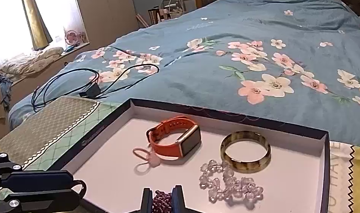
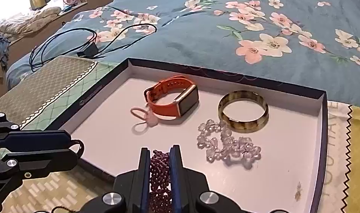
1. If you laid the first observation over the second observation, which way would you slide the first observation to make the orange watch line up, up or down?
up
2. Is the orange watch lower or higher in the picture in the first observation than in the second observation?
lower
